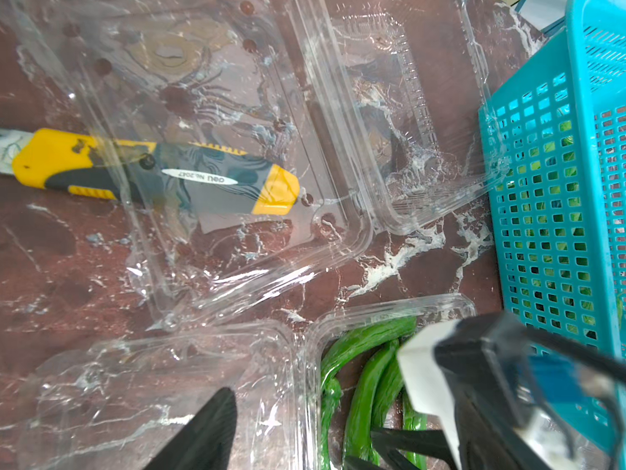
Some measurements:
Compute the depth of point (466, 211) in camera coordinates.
approx. 26.9 cm
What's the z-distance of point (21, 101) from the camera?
approx. 16.1 cm
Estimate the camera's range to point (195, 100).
approx. 18.9 cm
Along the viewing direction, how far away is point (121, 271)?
approx. 17.2 cm
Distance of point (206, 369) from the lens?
approx. 18.3 cm
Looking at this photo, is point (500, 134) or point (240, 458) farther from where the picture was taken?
point (500, 134)
